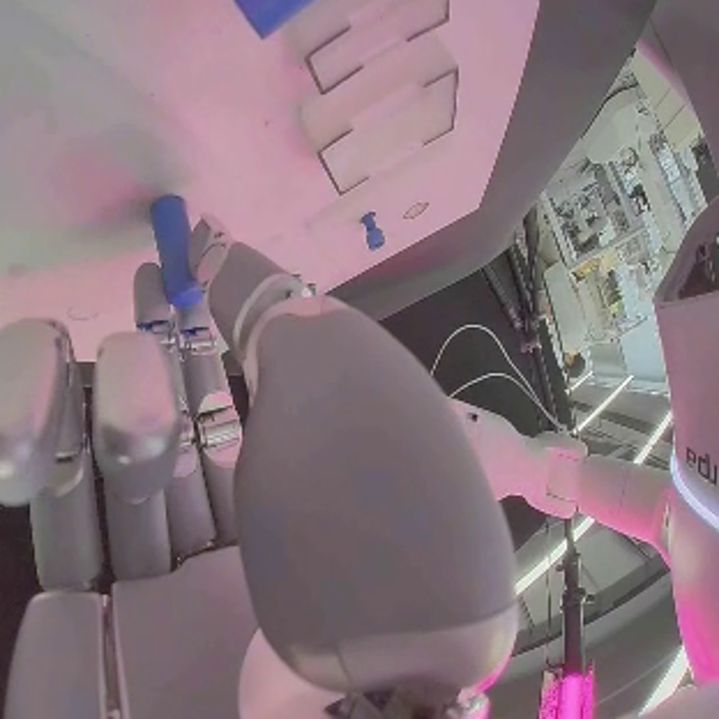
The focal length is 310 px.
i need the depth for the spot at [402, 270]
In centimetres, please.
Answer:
44.7 centimetres
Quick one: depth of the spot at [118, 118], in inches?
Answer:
2.8 inches
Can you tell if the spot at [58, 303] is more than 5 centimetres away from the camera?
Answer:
Yes
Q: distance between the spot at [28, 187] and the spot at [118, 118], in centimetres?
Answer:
4.4 centimetres
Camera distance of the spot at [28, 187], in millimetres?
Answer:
63 millimetres
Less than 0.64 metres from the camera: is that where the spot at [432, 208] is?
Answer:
Yes
